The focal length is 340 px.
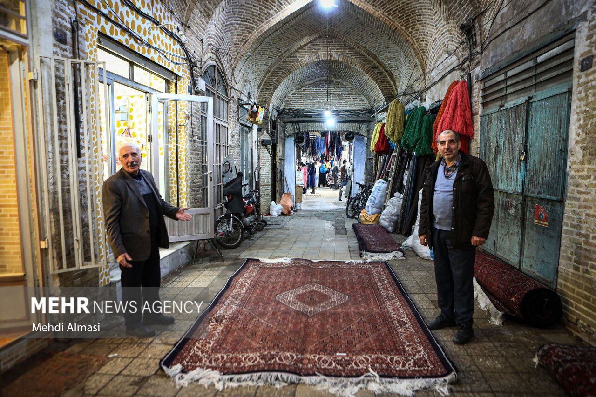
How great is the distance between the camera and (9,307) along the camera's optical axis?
2.73 metres

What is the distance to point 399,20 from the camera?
7375 mm

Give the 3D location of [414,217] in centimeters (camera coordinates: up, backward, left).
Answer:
(-38, -688, -233)

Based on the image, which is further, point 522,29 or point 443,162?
point 522,29

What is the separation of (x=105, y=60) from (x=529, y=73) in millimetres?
4923

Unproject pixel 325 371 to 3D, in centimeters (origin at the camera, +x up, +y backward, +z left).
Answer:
(-122, -241, -19)

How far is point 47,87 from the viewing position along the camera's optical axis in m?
2.72

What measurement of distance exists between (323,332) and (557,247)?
2426 mm

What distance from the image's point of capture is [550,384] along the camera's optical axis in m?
2.30

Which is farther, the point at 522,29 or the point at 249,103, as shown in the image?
the point at 249,103

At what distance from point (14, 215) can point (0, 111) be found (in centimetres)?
84

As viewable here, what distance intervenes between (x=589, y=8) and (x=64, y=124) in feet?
14.9

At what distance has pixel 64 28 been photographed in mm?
2924

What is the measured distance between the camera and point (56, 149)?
2801 millimetres

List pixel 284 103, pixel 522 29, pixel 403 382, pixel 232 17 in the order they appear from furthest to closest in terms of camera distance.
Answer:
pixel 284 103, pixel 232 17, pixel 522 29, pixel 403 382

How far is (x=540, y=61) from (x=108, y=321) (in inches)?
202

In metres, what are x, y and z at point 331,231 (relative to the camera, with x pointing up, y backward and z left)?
(-0.78, -8.22, -0.80)

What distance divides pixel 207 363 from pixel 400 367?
139 cm

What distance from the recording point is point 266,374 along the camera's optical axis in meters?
2.35

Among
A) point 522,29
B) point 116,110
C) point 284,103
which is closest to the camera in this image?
point 522,29

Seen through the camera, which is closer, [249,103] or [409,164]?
[409,164]

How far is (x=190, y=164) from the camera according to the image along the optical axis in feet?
18.4

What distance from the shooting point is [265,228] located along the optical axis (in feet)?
27.9
